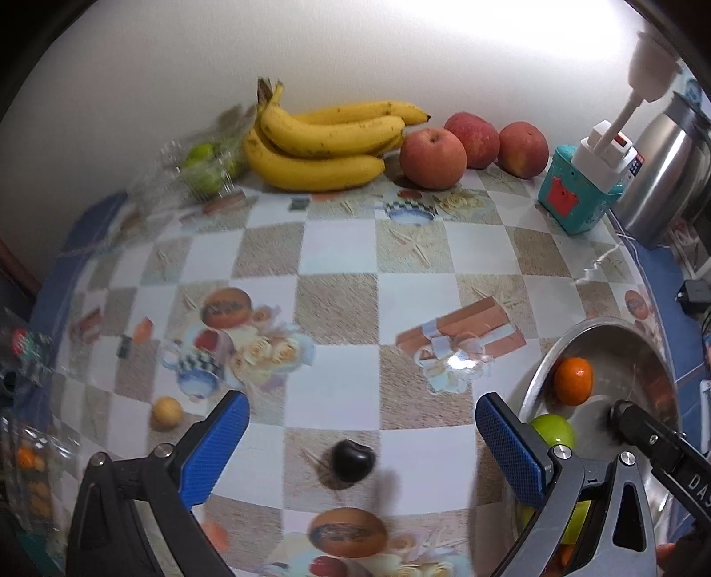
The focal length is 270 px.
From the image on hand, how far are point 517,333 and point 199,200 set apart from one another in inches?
15.30

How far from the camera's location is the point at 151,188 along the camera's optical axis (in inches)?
10.86

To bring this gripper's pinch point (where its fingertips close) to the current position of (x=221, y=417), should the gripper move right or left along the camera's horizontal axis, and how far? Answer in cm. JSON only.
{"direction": "left", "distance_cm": 5.0}

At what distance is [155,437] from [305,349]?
0.158 metres

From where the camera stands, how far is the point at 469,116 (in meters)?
0.253

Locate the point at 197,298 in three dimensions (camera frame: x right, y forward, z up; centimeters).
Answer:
(-15.1, 22.2, 1.3)

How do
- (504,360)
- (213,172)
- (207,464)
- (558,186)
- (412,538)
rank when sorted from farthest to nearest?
1. (213,172)
2. (558,186)
3. (504,360)
4. (412,538)
5. (207,464)

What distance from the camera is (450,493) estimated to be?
0.146m

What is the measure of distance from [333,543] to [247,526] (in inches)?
2.43

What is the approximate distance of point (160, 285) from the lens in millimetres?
231

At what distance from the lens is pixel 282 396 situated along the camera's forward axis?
182mm

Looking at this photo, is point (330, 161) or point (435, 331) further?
point (330, 161)

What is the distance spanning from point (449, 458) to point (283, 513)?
119 mm

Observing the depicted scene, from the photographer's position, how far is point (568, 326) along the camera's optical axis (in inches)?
7.48

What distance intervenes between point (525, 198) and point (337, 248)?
0.779 ft

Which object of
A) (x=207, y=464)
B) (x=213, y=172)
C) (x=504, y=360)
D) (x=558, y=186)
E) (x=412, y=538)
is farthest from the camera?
(x=213, y=172)

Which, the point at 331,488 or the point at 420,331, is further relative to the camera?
the point at 420,331

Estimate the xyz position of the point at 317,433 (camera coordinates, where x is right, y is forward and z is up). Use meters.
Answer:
(-0.029, 0.170, -0.082)

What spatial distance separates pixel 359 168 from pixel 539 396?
259 mm

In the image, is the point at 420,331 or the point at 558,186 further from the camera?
the point at 558,186

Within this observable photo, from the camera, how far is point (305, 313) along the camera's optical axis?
0.210m

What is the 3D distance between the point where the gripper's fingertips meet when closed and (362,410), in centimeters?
5.5

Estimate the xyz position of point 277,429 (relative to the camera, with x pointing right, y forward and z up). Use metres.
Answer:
(-0.058, 0.172, -0.082)

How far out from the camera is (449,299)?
0.683 feet

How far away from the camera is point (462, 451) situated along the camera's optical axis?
15.8cm

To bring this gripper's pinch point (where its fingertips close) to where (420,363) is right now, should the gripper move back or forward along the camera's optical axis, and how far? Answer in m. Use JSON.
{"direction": "forward", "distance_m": 0.057}

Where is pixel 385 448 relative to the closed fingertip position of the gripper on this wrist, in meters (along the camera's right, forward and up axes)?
(0.017, 0.033, -0.055)
